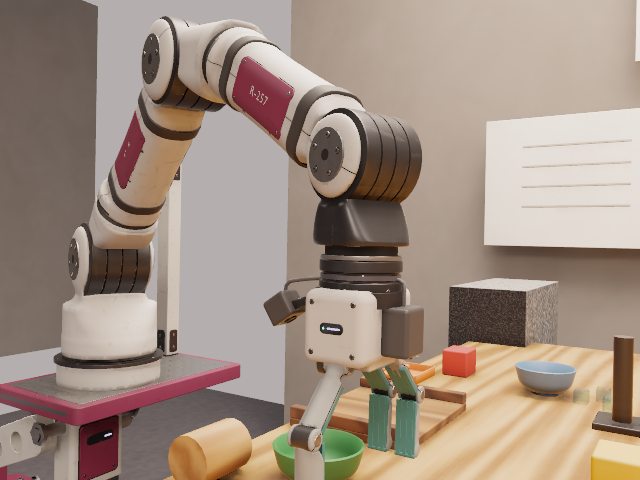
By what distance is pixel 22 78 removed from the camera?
16.077 feet

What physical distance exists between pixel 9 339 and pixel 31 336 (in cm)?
19.3

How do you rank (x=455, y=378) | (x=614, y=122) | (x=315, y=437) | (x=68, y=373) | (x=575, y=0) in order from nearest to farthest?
(x=315, y=437)
(x=68, y=373)
(x=455, y=378)
(x=614, y=122)
(x=575, y=0)

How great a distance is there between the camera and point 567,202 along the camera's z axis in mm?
1961

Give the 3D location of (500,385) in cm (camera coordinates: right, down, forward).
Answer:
(32.9, 26.5, 105.4)

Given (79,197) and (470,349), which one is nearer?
(470,349)

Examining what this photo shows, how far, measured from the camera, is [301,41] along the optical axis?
104.81 inches

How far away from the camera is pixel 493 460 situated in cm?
69.5

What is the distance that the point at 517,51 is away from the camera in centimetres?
214.5

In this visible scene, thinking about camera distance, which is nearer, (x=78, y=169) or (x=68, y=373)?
(x=68, y=373)

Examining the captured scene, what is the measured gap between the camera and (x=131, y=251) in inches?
35.87

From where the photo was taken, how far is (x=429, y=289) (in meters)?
2.324

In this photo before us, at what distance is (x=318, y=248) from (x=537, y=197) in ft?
3.231

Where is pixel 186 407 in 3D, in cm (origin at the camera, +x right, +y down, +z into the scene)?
(-80.5, 101.1, 349.1)

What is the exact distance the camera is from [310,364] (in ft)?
8.617

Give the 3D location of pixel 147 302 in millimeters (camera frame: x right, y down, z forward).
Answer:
(-282, 102, 947)

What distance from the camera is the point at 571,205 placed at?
76.88 inches

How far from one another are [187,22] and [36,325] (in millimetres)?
5060

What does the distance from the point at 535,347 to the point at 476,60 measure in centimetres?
124.4

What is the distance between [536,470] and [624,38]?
1780 mm

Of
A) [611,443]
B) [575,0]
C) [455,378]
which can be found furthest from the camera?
[575,0]

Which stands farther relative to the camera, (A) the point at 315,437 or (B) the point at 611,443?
(B) the point at 611,443

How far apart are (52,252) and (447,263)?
407.9cm
